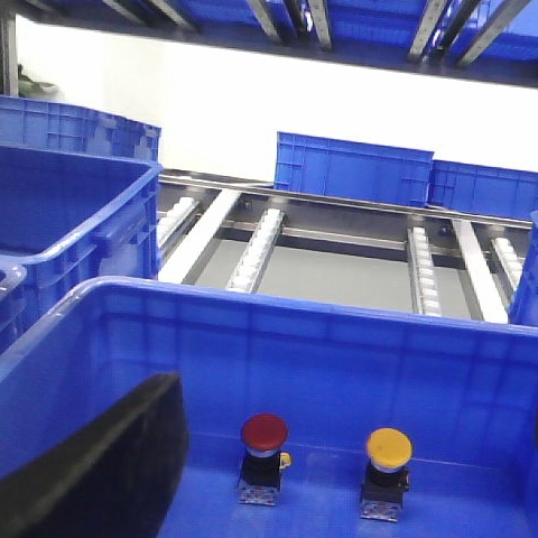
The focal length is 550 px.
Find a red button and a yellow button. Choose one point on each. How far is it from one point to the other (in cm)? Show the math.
Red button: at (265, 432), depth ≈ 46.2 cm
Yellow button: at (389, 447), depth ≈ 46.0 cm
Difference across the image ≈ 10.4 cm
Depth difference = 46.2 - 46.0 = 0.2 cm
Total distance = sqrt(difference across the image^2 + depth difference^2) = sqrt(10.4^2 + 0.2^2) = 10.4 cm
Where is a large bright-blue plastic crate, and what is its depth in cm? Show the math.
Position in the image: (314, 165)
Edge pixels: (277, 160), (429, 180)
Apparent span = sqrt((429 - 277)^2 + (180 - 160)^2) = 153 px
Actual span ≈ 42.2 cm
Distance from the camera = focal length * actual span / apparent span = 550 * 42.2 / 153 = 151.7 cm
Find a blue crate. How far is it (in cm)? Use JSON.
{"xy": [461, 187], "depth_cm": 186.3}
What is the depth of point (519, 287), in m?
0.792
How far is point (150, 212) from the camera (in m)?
0.753
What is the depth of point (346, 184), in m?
1.523
